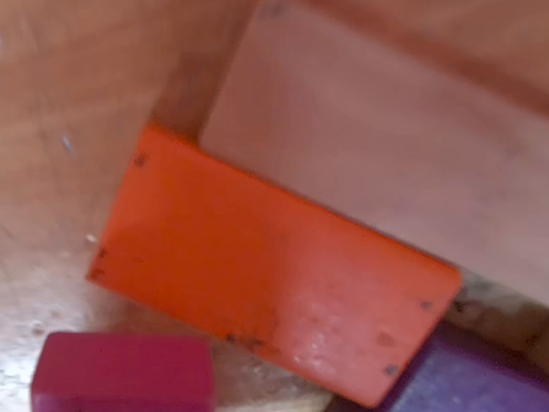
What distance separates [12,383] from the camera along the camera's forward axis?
9.7 centimetres

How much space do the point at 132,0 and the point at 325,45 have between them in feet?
0.115

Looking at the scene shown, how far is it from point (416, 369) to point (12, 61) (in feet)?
0.313

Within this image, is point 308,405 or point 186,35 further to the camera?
point 308,405

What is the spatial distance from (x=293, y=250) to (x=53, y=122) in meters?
0.052

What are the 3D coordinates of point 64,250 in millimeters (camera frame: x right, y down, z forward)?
(-45, 9, 91)

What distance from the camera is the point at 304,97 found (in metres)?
0.081

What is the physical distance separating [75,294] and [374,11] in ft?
0.255

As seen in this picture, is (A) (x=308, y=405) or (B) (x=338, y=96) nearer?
(B) (x=338, y=96)

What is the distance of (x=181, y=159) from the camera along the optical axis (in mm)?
77

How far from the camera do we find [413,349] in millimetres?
94

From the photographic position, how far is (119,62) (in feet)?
0.278

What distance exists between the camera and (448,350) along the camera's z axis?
0.097 m

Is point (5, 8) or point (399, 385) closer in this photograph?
point (5, 8)

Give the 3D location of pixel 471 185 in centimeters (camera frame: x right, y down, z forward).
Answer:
(3.0, -0.3, 9.0)

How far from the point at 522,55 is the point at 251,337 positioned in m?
0.066

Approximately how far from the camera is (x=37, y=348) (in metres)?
0.095

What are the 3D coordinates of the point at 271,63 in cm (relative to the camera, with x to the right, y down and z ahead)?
(-0.1, -2.1, 7.9)

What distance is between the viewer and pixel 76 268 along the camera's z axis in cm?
9.2

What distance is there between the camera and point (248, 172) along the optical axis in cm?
8.2
